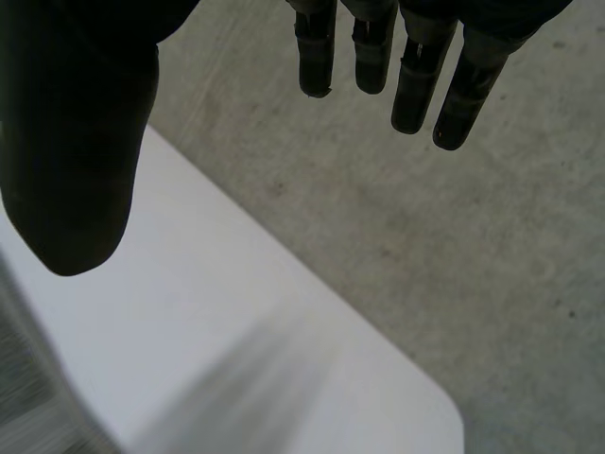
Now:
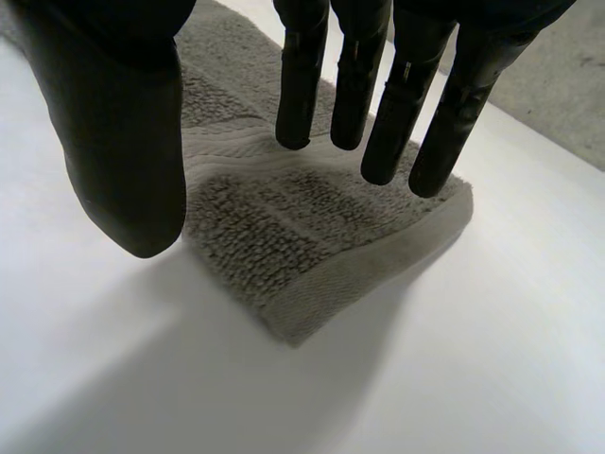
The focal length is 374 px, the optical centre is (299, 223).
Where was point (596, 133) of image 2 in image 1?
[396, 317]
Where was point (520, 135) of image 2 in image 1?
[326, 317]
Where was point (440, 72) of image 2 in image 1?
[270, 235]
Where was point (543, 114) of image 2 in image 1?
[355, 291]
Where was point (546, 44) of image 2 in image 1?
[356, 232]
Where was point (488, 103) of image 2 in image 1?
[310, 272]
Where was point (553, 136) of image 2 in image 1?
[363, 313]
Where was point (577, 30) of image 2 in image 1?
[378, 227]
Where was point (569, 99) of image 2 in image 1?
[375, 283]
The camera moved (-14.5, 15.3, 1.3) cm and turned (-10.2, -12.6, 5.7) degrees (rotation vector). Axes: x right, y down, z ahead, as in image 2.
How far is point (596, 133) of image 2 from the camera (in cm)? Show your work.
Match in image 1: (396, 317)
Lens distortion: small
With the camera's turn undone = (396, 317) rotated by (10.2, 12.6, -5.7) degrees = (493, 239)
Shift in y = 239 - 133 = 106 px
Pixels from centre = 239 - 223 = 16 px
Depth = (focal length * move down - pixels from centre * move ahead) / shift = (374 * 15.3 - 16 * 1.3) / 106 = (5722.2 - 20.8) / 106 = 5701.4 / 106 = 53.8 cm
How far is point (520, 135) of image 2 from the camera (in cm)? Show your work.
Match in image 1: (326, 317)
Lens distortion: small
With the camera's turn undone = (326, 317) rotated by (10.2, 12.6, -5.7) degrees = (416, 244)
Shift in y = 244 - 135 = 109 px
Pixels from centre = 244 - 223 = 21 px
Depth = (focal length * move down - pixels from centre * move ahead) / shift = (374 * 15.3 - 21 * 1.3) / 109 = (5722.2 - 27.3) / 109 = 5694.9 / 109 = 52.2 cm
